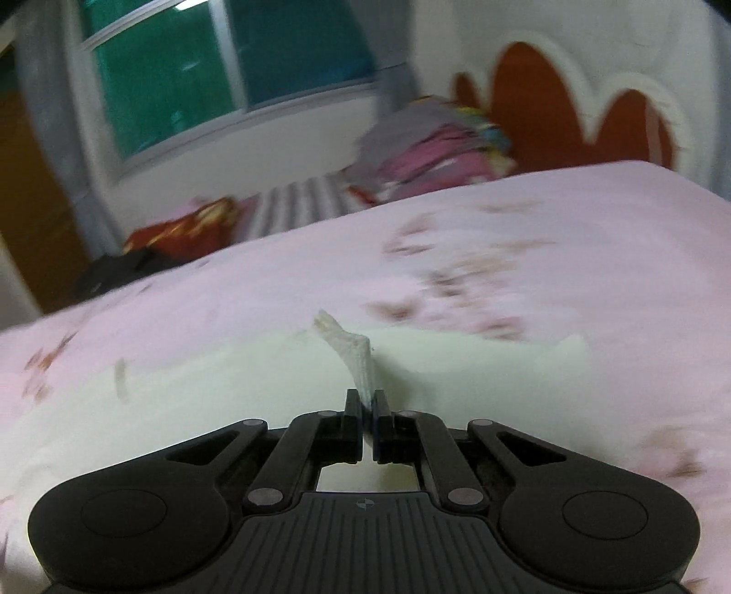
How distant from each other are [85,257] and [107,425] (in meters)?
2.067

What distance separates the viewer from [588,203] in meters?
0.404

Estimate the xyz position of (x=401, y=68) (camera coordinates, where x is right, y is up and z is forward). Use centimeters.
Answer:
(19.5, 128.1, 142.1)

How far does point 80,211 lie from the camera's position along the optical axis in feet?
4.462

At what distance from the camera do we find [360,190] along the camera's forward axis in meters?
1.360

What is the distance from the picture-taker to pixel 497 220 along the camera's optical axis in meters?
0.409

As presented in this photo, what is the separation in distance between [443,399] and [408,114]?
57.10 inches

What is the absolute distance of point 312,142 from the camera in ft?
5.410

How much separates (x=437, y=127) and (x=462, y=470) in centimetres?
133.6

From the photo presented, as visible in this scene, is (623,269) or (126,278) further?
(126,278)

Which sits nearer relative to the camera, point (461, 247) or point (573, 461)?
point (573, 461)

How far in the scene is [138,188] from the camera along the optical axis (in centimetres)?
154.1

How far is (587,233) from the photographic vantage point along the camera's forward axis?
347 millimetres

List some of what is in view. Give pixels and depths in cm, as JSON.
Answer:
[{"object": "pink floral bedsheet", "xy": [571, 283], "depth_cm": 28.9}, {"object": "pale garment", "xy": [256, 389], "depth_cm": 26.6}]

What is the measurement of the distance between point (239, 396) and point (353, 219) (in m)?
0.312

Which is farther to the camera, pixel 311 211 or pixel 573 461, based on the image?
pixel 311 211

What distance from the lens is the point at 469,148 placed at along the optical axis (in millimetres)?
1123

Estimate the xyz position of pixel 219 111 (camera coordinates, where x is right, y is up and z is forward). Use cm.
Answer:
(-78.1, 109.8, 147.4)
